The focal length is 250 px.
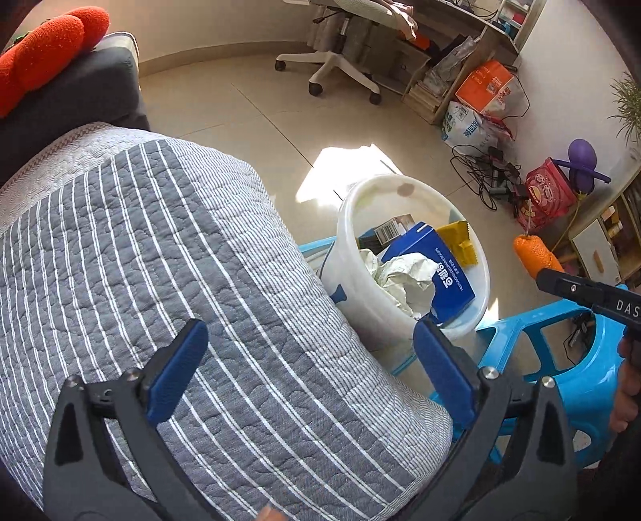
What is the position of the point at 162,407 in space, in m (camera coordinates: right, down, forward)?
(-0.050, 0.053, 0.061)

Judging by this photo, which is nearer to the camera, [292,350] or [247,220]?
[292,350]

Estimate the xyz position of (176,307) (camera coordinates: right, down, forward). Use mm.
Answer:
(-109, 45, 176)

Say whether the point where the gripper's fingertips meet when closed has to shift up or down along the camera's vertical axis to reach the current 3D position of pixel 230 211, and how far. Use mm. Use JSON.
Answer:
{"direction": "up", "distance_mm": 74}

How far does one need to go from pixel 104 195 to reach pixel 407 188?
1.158ft

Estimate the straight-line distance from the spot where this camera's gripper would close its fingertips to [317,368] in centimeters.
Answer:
7.5

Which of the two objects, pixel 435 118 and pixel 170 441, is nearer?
pixel 170 441

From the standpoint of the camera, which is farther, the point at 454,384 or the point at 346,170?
the point at 346,170

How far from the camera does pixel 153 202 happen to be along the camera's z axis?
0.699ft

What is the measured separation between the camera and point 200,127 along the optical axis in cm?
67.9

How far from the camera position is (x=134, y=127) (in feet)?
1.10

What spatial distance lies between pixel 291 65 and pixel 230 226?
4.313ft

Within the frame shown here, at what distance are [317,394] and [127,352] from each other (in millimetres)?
159

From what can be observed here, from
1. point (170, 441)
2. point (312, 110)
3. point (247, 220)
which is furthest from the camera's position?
point (312, 110)

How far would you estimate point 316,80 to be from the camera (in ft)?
2.91

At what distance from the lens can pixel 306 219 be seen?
0.59 m

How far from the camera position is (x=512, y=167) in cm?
87.8

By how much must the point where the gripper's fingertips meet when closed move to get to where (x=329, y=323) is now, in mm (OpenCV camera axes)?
(17, 25, 69)

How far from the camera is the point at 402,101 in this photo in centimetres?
114.9

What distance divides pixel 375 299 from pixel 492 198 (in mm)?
1125

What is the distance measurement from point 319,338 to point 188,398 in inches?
4.57

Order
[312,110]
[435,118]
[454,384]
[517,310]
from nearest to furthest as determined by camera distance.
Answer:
[454,384] < [517,310] < [312,110] < [435,118]

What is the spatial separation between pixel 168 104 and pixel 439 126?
4.393 feet

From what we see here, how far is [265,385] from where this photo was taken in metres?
0.17

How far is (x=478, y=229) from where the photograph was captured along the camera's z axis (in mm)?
749

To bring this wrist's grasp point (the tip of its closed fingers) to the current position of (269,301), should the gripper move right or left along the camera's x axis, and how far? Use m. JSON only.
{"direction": "left", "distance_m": 0.032}

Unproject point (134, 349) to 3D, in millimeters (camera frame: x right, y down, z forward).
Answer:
(-142, 79, 151)
